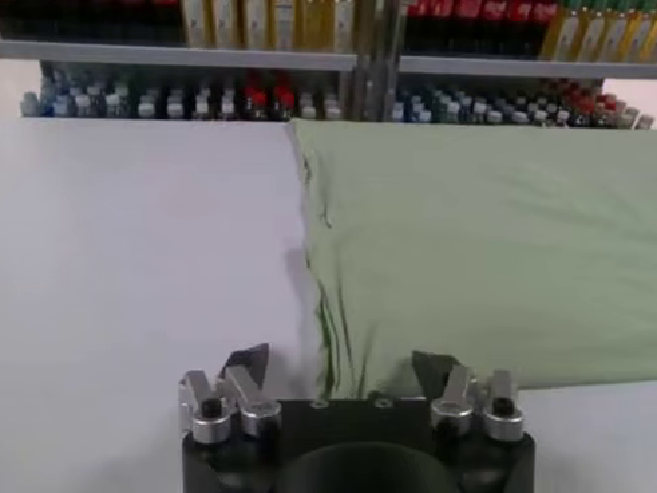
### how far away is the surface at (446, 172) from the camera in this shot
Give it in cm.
43.3 cm

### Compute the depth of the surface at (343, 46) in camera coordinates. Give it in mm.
1125 mm

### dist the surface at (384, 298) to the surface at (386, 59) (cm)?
94.9 cm

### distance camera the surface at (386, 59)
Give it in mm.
1088 mm

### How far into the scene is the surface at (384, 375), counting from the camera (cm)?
23.0 cm

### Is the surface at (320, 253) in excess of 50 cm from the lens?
no

